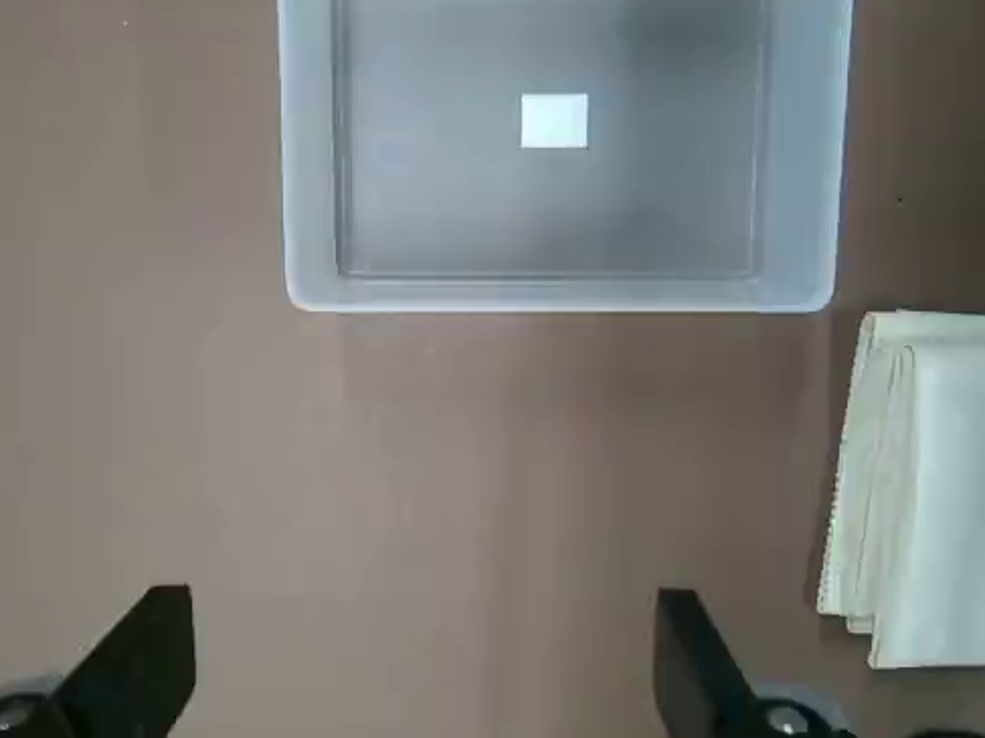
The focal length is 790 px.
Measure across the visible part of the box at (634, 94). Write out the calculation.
Physical size ≈ 32.5 cm
Edges: (282, 94), (846, 94)
Apparent size = 846 - 282 = 564 px
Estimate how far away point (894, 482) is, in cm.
56.7
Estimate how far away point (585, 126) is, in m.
0.548
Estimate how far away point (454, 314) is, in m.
0.566
